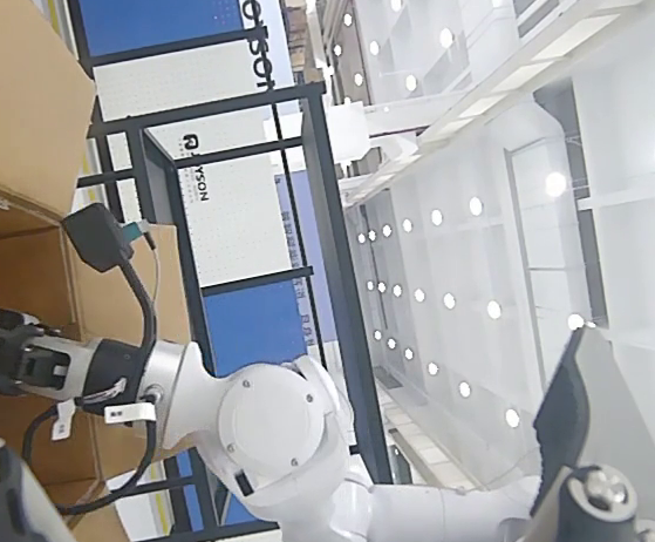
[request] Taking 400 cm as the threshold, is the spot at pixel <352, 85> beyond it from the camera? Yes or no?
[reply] yes
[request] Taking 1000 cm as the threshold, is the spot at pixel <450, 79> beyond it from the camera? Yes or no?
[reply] no
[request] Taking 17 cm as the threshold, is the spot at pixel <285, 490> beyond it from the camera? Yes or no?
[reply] yes
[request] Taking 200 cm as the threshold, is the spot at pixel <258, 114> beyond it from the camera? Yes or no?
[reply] yes
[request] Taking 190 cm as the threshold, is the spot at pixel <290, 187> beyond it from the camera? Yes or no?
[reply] yes
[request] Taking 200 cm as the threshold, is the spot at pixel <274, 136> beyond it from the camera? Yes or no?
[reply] yes
